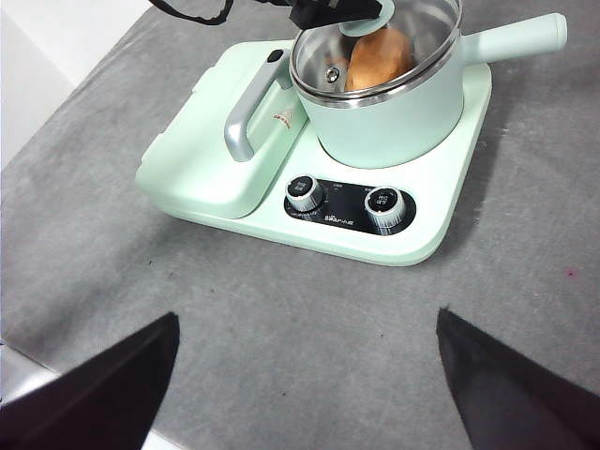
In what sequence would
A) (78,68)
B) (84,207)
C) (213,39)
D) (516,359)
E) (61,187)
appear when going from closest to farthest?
1. (516,359)
2. (84,207)
3. (61,187)
4. (213,39)
5. (78,68)

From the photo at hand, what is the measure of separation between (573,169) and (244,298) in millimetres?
348

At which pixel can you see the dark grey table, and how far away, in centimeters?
(281, 318), 41.9 centimeters

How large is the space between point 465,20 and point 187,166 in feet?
1.395

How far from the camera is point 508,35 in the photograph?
1.190 ft

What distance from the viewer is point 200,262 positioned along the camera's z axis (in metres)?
0.497

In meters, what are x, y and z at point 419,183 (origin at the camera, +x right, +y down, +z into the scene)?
(0.102, -0.037, 0.386)

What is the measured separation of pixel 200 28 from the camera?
33.22 inches

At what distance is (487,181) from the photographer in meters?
0.426

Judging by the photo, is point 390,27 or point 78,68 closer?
point 390,27

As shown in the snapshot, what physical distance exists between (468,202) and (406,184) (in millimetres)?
76

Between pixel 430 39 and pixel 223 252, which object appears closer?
pixel 430 39

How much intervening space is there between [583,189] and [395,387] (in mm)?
248

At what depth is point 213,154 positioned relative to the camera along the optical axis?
459 mm

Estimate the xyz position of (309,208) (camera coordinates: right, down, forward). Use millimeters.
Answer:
(2, -15, 408)

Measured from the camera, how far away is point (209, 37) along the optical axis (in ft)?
2.664

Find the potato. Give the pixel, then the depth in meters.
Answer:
(380, 58), 0.373 meters

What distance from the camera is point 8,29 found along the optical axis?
4.300 ft

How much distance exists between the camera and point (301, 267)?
44.4 centimetres
